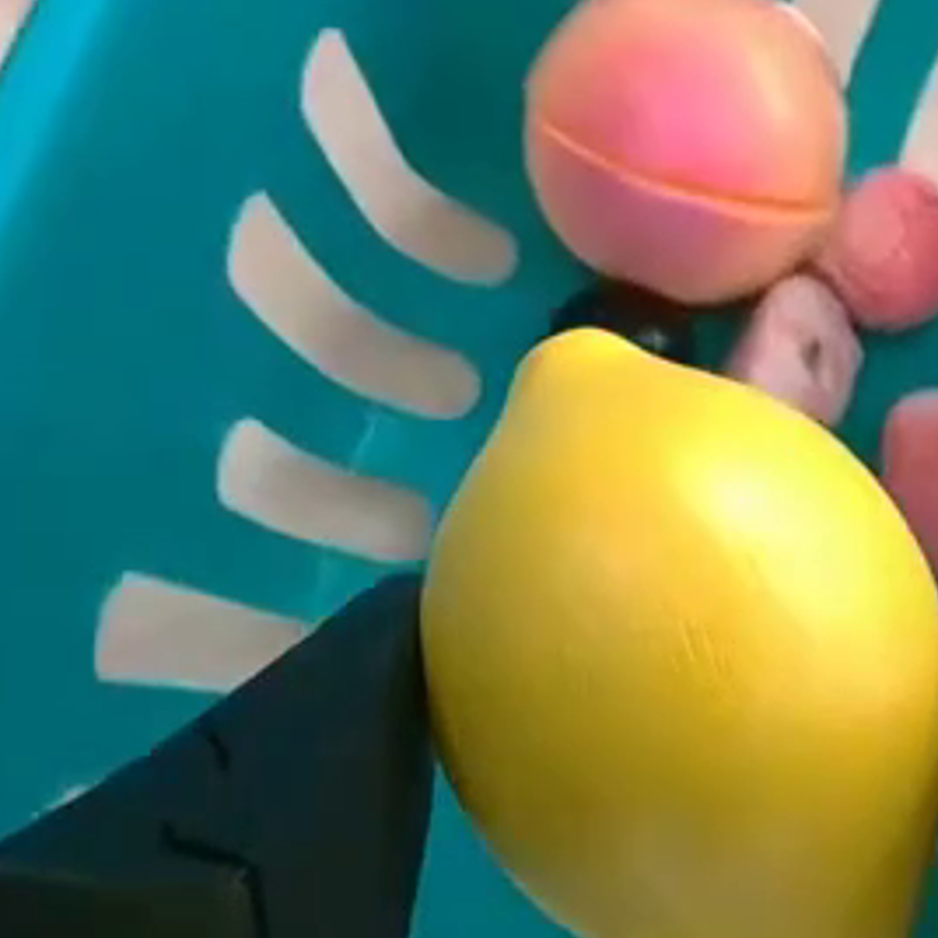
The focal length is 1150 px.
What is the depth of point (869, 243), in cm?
18.8
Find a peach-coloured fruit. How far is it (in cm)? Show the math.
Position in the image: (684, 124)
Edges: (526, 127), (841, 145)
Apparent size = sqrt((841 - 526)^2 + (145 - 127)^2) = 316 px
Actual size ≈ 4.8 cm
Depth = focal length * actual size / apparent size = 1150 * 4.8 / 316 = 17.5 cm
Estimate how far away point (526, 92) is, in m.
0.181
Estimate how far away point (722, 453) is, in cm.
8.7
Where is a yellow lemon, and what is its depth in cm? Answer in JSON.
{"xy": [687, 694], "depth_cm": 8.1}
